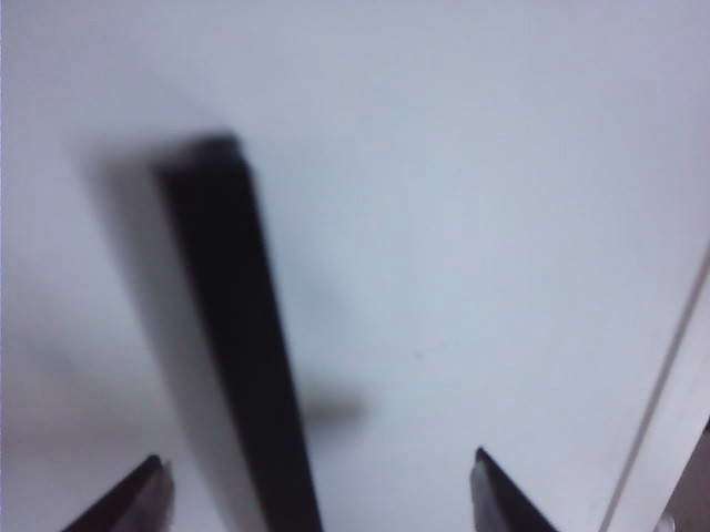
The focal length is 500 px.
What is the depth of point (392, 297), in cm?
10.8
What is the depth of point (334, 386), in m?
0.122
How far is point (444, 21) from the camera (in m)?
0.079
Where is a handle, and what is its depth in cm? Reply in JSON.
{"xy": [237, 331], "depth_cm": 11.0}
